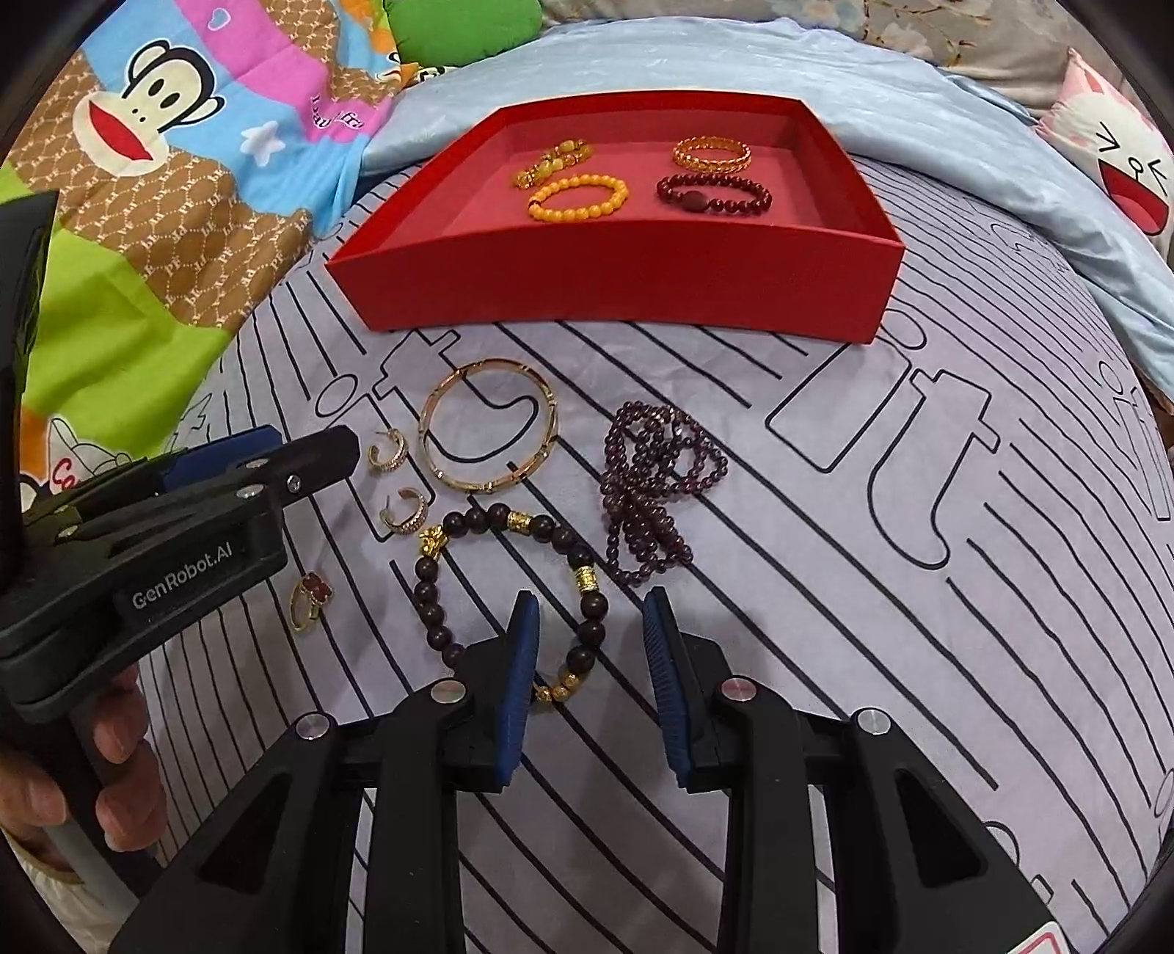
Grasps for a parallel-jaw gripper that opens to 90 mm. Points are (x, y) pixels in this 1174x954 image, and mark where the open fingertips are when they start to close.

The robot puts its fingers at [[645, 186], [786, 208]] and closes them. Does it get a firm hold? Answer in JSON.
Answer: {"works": true}

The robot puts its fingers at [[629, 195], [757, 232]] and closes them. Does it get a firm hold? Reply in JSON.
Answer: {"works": false, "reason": "slips"}

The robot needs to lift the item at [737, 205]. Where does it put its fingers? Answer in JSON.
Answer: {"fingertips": [[642, 199], [783, 194]]}

